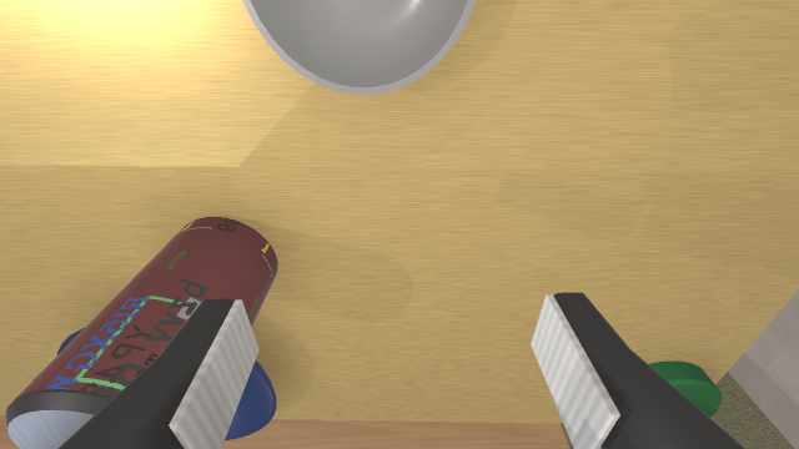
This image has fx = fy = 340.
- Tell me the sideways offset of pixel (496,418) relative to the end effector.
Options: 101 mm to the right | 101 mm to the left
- 101 mm to the right
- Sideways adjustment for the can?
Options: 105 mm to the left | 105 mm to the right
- 105 mm to the left
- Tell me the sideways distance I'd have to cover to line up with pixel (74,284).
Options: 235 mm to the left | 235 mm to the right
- 235 mm to the left
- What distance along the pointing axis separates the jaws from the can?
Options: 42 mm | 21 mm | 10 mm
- 42 mm
